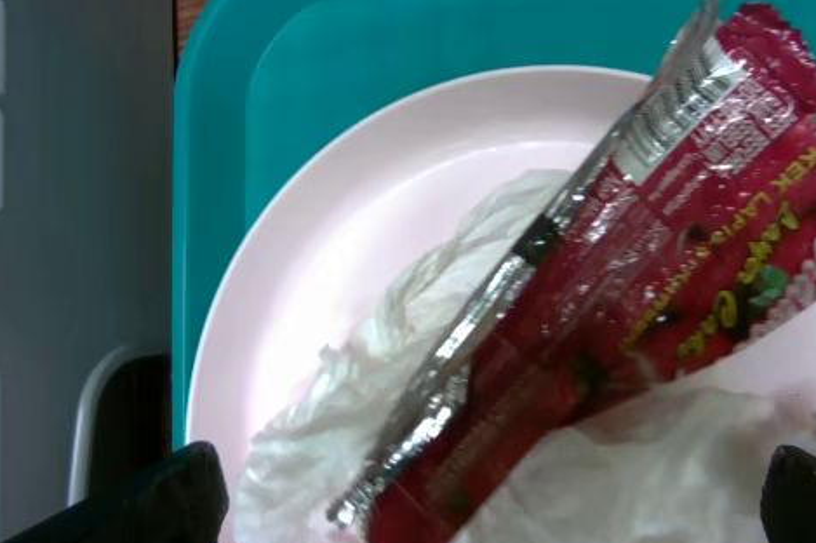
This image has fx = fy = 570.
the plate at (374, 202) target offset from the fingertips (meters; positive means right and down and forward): [-0.033, -0.022, +0.080]
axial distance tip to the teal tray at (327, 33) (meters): 0.119
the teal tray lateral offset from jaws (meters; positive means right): -0.052
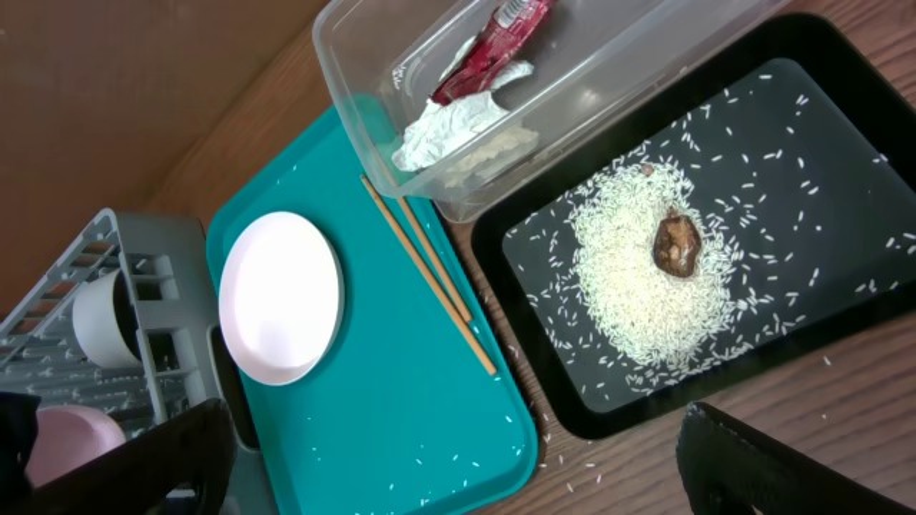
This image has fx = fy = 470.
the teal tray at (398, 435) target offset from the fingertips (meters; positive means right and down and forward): [-0.053, +0.261, +0.252]
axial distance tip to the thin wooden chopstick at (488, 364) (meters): 0.247
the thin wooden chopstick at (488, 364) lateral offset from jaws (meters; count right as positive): +0.028
